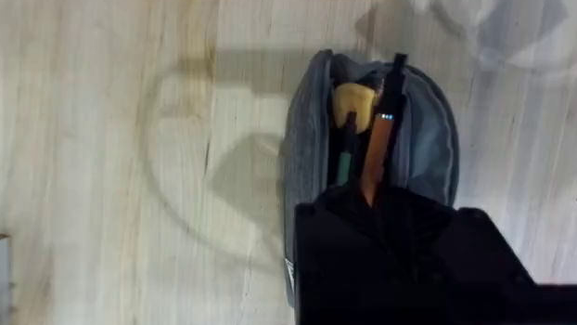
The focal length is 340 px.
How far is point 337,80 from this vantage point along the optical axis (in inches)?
10.64

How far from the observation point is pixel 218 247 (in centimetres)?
31.6

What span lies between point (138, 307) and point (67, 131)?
17.7cm

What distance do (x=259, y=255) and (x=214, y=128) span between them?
0.411 ft

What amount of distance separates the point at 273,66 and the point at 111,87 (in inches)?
5.68

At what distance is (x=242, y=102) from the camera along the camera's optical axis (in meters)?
0.302

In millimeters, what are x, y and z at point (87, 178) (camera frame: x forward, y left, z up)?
(307, 183, -15)

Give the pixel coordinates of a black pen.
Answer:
(393, 77)

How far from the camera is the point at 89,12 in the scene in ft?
0.961

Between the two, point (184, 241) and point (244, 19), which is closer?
point (244, 19)

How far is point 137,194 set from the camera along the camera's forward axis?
31.0 cm

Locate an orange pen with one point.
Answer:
(376,153)

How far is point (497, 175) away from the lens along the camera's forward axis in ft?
1.025

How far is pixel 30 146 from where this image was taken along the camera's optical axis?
30.4 centimetres

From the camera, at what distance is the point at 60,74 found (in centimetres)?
29.8

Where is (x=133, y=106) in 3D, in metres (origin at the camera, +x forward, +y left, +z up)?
(0.301, 0.138, 0.050)

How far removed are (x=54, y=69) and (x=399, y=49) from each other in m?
0.304
